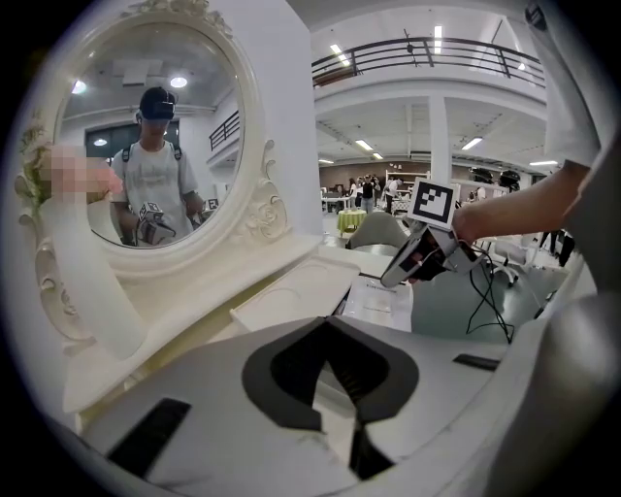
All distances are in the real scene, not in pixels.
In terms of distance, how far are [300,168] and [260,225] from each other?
300 mm

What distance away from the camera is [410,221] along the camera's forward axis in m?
0.23

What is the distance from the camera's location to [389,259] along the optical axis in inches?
18.97

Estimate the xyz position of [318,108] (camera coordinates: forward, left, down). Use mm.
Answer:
(2130, -6, -2531)

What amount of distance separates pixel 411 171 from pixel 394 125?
1.72 metres

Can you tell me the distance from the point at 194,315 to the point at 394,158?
5451 millimetres

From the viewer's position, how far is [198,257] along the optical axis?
0.876 ft

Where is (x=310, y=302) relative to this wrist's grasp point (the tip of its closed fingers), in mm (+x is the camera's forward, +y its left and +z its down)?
(132, 21, 46)

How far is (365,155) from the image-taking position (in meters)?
3.96

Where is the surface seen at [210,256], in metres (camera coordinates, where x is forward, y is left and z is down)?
(0.294, 0.251, 0.028)

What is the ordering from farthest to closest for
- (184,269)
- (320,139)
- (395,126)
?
1. (320,139)
2. (395,126)
3. (184,269)

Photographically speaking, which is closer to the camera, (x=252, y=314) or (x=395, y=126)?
(x=252, y=314)

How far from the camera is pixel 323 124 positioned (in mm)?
2949

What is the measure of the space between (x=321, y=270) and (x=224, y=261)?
0.24m

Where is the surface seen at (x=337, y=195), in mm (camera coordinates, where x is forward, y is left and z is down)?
(3995, -532, -1386)

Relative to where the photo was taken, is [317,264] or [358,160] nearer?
[317,264]

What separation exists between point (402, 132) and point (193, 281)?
4753mm

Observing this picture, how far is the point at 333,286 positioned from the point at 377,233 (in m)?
0.96

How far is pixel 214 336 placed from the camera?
239 mm

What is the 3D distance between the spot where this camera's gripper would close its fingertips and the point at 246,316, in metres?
0.17

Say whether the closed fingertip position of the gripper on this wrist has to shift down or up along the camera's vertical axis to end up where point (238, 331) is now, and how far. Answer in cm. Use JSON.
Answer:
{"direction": "down", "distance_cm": 12.8}

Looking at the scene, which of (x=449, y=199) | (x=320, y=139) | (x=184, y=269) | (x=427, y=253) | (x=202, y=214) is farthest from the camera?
(x=320, y=139)

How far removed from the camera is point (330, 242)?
2.83 meters

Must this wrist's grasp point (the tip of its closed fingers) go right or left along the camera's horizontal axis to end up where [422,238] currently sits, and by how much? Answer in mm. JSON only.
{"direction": "right", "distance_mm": 144}

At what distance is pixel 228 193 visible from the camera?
32.9cm

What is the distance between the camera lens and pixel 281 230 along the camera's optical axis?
481mm
